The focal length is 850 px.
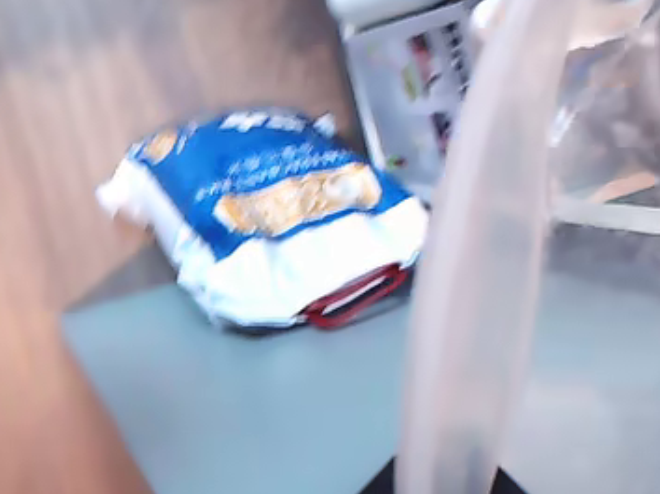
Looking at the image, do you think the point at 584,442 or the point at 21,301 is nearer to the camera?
the point at 584,442

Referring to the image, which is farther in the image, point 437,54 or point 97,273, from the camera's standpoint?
point 97,273

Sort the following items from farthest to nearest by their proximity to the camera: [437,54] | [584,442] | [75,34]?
[75,34]
[437,54]
[584,442]

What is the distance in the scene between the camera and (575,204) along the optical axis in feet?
0.521

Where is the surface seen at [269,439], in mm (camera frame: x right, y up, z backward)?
(-39, -124, -548)

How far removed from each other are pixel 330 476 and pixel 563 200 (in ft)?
1.132

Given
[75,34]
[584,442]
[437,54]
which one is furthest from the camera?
[75,34]

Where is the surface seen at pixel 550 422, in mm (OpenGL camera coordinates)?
(41, -33, -154)

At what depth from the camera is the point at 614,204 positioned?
0.528 feet

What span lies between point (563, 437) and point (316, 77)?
96.1cm

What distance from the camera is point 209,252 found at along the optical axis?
0.830m

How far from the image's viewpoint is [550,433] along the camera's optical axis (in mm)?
154

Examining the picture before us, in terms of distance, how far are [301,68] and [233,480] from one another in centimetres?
67.5

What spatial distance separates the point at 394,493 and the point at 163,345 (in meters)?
0.737

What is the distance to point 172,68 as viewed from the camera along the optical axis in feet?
3.360

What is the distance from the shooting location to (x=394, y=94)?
900 mm

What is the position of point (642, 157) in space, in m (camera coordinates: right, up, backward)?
(0.061, 0.018, -0.163)

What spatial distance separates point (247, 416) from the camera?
59.8cm

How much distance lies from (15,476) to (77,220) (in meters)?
0.298

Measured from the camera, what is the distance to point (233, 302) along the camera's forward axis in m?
0.781

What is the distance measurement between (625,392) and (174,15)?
0.939m

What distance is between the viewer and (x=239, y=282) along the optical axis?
789 mm

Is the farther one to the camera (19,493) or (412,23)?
(19,493)
